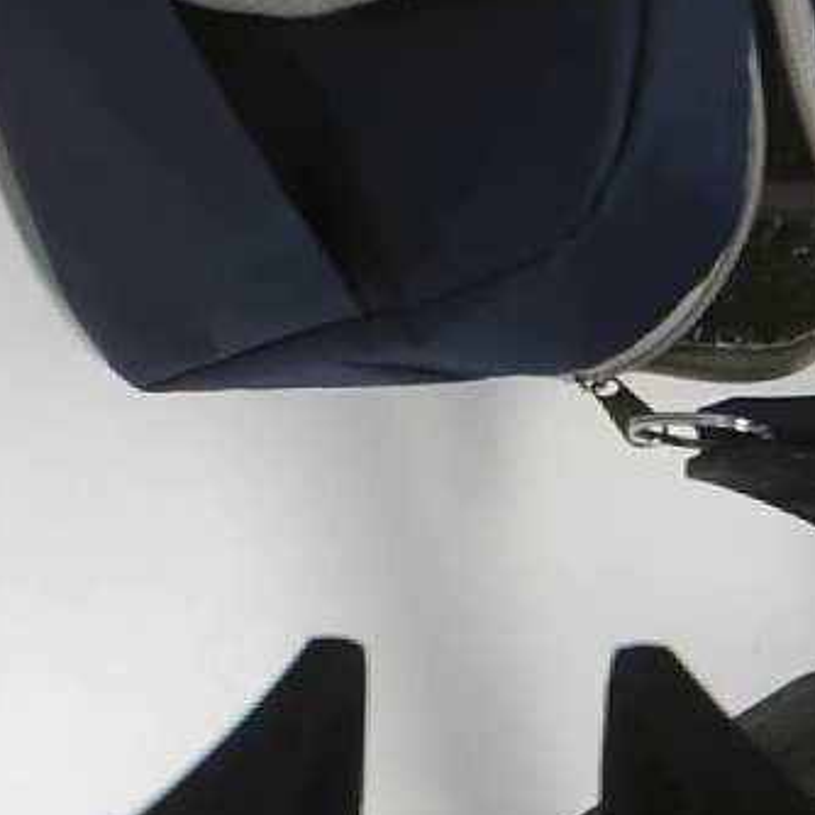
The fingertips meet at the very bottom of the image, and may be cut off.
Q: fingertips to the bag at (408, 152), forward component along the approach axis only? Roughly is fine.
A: 4 in.
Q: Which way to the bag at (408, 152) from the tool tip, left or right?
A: Left.
